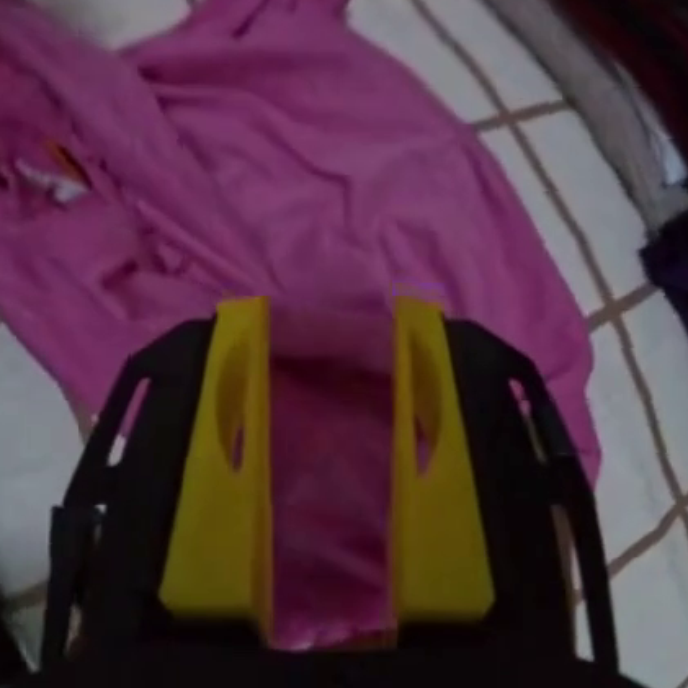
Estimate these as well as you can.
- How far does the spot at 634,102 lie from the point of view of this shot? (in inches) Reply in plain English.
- The depth of the spot at 634,102 is 13 in.
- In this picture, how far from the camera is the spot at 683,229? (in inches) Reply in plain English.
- The spot at 683,229 is at a depth of 13 in.
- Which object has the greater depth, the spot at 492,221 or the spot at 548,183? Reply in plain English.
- Of the spot at 492,221 and the spot at 548,183, the camera is farther from the spot at 548,183.
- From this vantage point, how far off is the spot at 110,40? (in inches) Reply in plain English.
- In this image, the depth of the spot at 110,40 is roughly 14 in.
